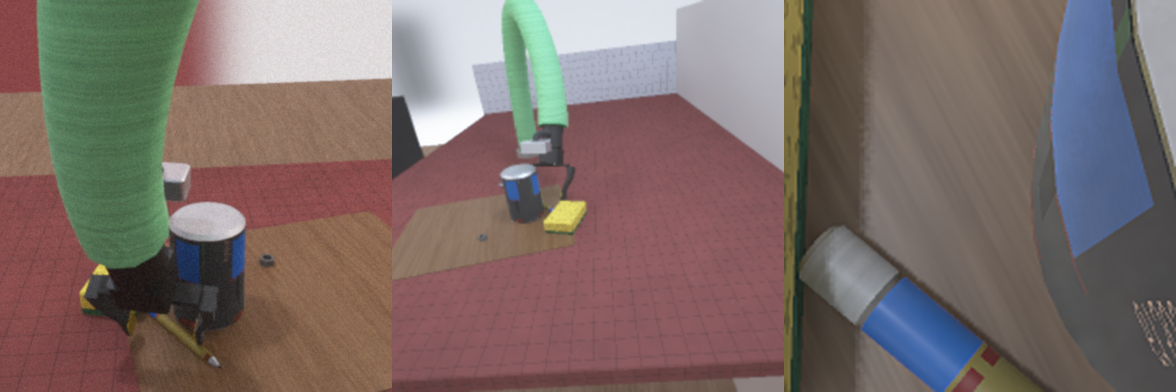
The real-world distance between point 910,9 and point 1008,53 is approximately 1.6 cm.
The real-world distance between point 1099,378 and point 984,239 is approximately 2.6 cm.
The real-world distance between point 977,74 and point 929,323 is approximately 3.8 cm.
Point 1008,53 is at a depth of 14.3 cm.
